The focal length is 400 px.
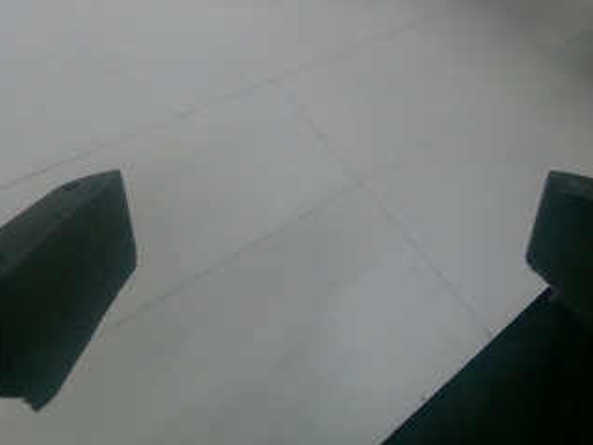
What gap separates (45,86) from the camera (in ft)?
0.776

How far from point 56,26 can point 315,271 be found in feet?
0.750

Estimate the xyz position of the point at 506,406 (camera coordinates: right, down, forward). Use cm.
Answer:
(10.0, 8.8, 18.7)

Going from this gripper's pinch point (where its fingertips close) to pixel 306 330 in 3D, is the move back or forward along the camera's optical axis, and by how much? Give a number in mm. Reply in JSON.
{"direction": "forward", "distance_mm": 83}

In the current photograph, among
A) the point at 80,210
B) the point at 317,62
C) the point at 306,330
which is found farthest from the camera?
the point at 317,62

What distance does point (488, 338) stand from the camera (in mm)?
202

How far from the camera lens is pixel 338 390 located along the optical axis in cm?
18.1

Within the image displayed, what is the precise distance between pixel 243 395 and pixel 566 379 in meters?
0.160

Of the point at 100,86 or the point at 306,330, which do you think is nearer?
the point at 306,330

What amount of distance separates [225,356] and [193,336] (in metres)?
0.017

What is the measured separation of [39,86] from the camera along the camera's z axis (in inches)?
9.29

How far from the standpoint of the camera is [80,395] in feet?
0.545

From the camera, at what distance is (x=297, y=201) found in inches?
8.80

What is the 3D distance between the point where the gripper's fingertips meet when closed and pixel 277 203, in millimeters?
115

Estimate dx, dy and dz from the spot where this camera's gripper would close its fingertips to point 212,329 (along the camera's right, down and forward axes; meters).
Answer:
(-0.046, 0.054, 0.078)

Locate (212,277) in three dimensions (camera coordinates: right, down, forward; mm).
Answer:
(-41, 27, 197)

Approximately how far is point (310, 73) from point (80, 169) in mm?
154

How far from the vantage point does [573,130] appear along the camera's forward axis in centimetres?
28.2

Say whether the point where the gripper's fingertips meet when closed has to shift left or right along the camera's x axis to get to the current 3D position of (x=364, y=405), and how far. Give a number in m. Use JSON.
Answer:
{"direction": "right", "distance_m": 0.023}

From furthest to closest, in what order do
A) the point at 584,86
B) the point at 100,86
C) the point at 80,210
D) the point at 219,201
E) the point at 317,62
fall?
the point at 584,86 → the point at 317,62 → the point at 100,86 → the point at 219,201 → the point at 80,210

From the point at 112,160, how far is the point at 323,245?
0.404 feet

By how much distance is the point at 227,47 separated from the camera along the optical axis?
272 millimetres

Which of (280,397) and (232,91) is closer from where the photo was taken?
(280,397)

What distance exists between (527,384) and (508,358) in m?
0.014

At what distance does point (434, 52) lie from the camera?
11.81 inches

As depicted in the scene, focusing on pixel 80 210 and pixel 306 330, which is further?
pixel 306 330

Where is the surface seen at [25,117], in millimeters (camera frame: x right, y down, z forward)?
(-150, -58, 225)
